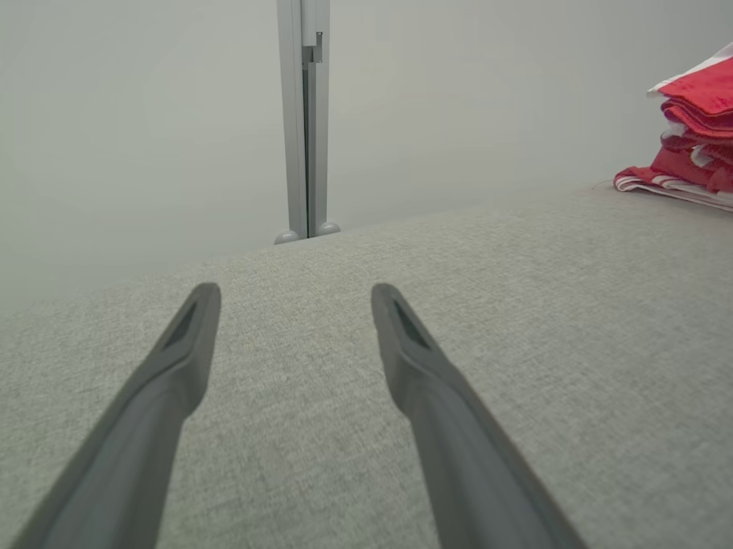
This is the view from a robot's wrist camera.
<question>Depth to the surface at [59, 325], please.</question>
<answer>21.0 centimeters</answer>
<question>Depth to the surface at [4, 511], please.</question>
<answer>11.3 centimeters</answer>
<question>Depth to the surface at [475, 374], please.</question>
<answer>17.3 centimeters</answer>
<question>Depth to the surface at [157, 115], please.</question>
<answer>42.9 centimeters</answer>
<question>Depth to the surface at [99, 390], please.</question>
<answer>16.3 centimeters</answer>
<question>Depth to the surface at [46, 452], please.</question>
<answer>13.3 centimeters</answer>
